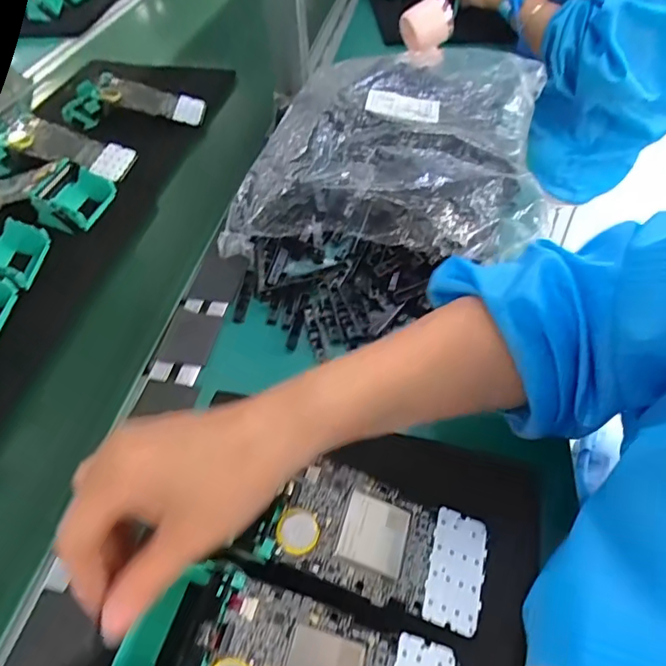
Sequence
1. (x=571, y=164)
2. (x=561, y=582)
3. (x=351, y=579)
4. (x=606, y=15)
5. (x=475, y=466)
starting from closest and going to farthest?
(x=561, y=582) < (x=351, y=579) < (x=475, y=466) < (x=606, y=15) < (x=571, y=164)

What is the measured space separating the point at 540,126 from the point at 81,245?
78.8 cm

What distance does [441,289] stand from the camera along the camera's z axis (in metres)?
0.343

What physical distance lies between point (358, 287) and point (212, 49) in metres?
0.623

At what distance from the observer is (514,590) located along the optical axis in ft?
1.224

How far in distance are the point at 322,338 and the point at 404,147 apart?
220mm

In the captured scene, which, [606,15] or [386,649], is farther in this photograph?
[606,15]

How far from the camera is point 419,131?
0.528 metres

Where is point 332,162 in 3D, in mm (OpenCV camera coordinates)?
(0, -171, 516)

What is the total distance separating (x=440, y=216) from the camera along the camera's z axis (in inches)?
19.09

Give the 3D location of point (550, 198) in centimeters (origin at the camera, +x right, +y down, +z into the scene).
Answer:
(42.8, -26.5, 101.5)

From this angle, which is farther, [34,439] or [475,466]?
[34,439]

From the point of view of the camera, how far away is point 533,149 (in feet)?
2.949

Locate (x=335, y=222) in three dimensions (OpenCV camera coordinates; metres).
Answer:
(0.003, -0.113, 0.523)

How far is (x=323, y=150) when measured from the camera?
0.533 metres

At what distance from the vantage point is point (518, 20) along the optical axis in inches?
31.15

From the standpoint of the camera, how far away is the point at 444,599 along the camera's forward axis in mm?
300

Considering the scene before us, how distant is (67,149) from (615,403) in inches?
24.60

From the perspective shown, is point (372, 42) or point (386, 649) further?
point (372, 42)

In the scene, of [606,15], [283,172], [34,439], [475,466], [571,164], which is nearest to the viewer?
[475,466]

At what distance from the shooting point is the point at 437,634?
0.951 feet

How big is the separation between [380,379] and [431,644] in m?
0.153

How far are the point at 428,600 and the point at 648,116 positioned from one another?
35.33 inches
